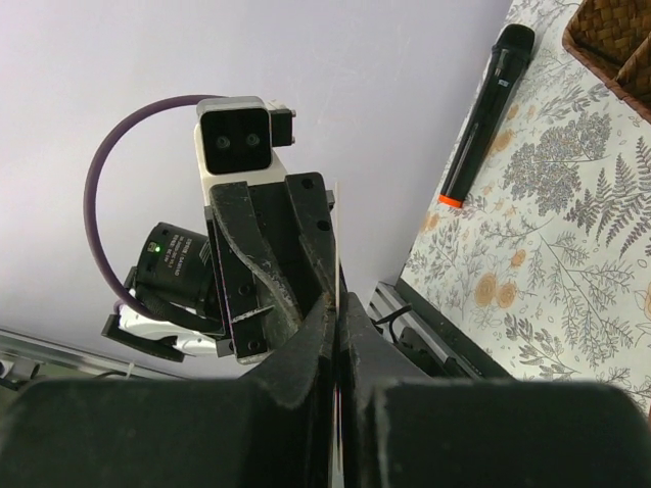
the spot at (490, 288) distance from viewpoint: 0.470 meters
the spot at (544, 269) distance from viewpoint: 0.398 meters
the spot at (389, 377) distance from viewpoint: 0.078 meters
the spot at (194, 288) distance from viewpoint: 0.311 meters
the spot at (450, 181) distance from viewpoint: 0.599 meters
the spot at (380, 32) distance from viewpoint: 0.748 meters
